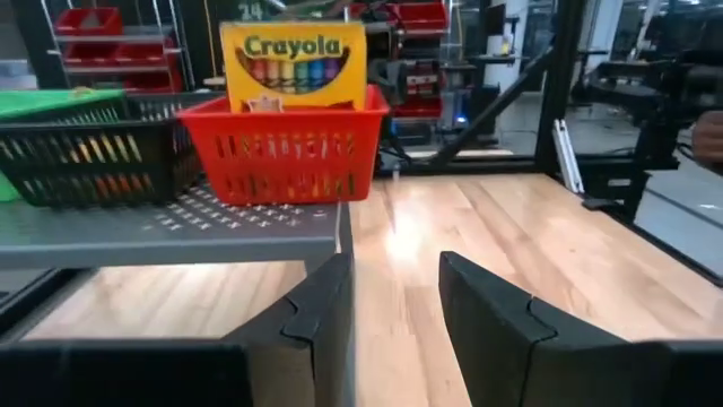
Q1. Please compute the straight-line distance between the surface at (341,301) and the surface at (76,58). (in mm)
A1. My estimate is 5554 mm.

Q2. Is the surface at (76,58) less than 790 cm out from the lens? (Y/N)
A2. Y

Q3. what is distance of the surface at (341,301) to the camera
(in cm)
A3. 8.4 cm, roughly.

